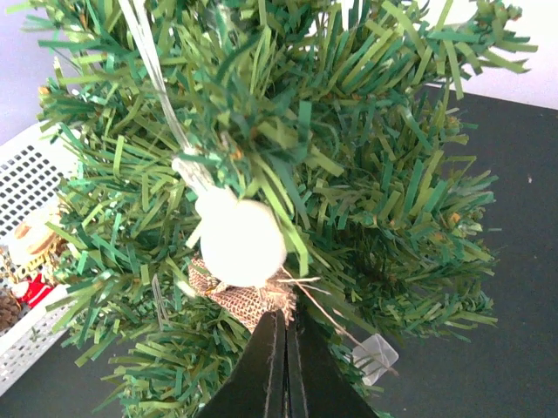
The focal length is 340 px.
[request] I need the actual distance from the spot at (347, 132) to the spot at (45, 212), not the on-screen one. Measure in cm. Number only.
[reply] 54.6
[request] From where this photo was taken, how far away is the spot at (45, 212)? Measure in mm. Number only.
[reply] 506
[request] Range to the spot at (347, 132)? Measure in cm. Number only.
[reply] 10.1
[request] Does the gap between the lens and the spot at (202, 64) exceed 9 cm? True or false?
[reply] false
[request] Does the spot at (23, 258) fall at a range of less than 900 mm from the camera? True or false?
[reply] true
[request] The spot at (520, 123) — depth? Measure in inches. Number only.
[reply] 19.4
